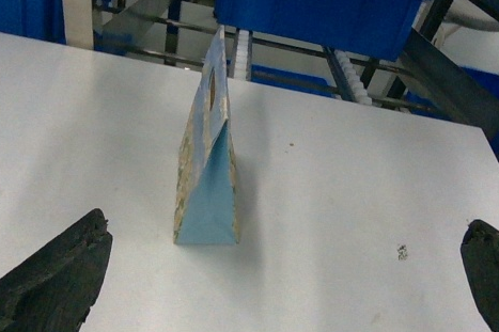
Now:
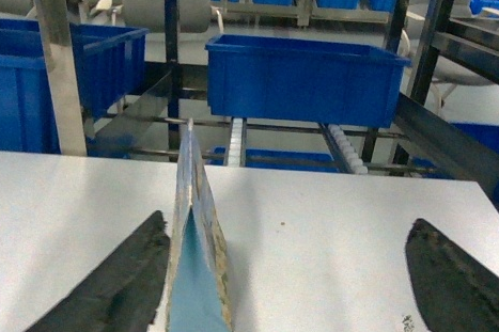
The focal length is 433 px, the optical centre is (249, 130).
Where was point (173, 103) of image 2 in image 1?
[175, 4]
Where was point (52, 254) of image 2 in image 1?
[60, 147]
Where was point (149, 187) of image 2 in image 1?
[158, 90]
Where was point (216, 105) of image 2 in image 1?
[223, 13]
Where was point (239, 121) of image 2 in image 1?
[246, 33]
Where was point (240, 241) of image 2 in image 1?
[249, 157]
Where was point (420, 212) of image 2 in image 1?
[424, 151]
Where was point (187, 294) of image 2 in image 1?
[204, 203]
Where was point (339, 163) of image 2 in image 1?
[342, 91]
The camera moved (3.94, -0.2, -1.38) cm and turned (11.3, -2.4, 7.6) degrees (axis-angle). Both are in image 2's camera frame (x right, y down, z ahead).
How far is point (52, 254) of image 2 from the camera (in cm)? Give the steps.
In image 1: (60, 147)
Lens distortion: small
Without the rotation = (60, 147) rotated by (-11.3, 2.4, -7.6) degrees = (85, 257)
Disparity in x = 85 − 52 = 33 px
Pixels from centre = 85 − 249 = -164 px
Depth = (focal length × move right − pixels from centre × move ahead) ÷ disparity = (433 × 3.94 − (-164) × (-1.38)) ÷ 33 = (1706.02 − 226.32) ÷ 33 = 1479.7 ÷ 33 = 44.8 cm
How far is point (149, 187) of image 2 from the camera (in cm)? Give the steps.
In image 1: (158, 90)
Lens distortion: small
Without the rotation = (158, 90) rotated by (-11.3, 2.4, -7.6) degrees = (178, 187)
Disparity in x = 178 − 149 = 29 px
Pixels from centre = 178 − 249 = -71 px
Depth = (focal length × move right − pixels from centre × move ahead) ÷ disparity = (433 × 3.94 − (-71) × (-1.38)) ÷ 29 = (1706.02 − 97.98) ÷ 29 = 1608.04 ÷ 29 = 55.4 cm
